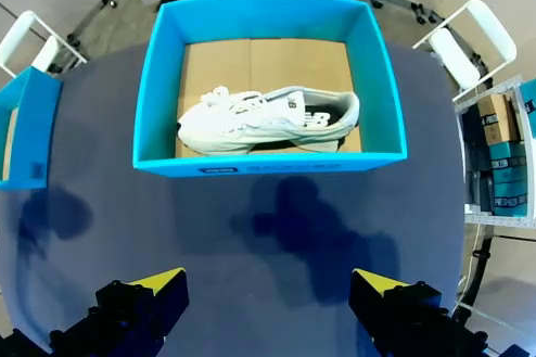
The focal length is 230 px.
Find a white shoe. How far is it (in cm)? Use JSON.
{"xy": [227, 124], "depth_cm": 31.9}
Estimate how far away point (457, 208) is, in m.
0.42
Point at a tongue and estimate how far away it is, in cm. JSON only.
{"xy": [290, 106], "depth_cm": 30.3}
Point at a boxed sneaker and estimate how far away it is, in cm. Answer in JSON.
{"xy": [246, 41], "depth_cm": 41.1}
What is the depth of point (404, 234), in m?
0.41
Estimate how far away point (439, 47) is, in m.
0.82
